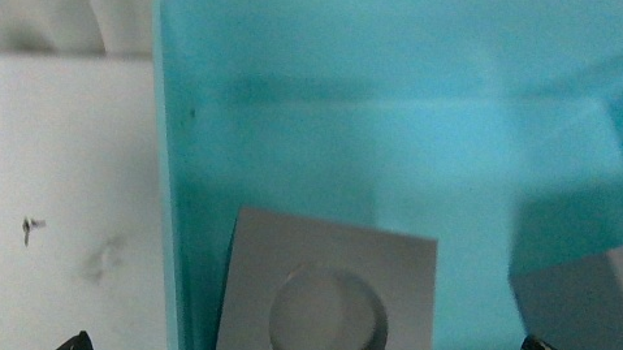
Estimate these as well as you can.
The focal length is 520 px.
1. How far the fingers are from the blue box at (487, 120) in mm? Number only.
298
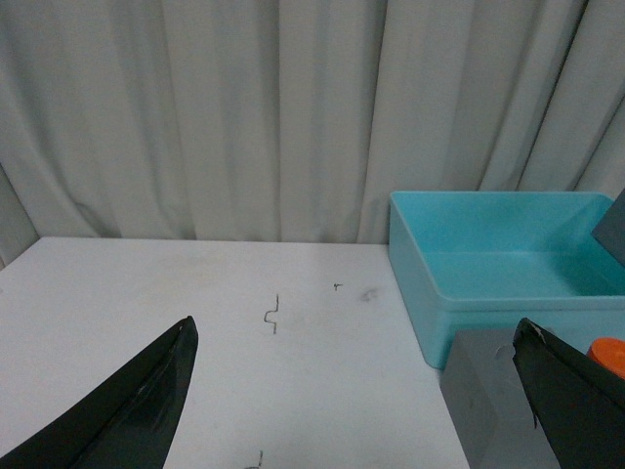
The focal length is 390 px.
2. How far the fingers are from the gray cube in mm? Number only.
247
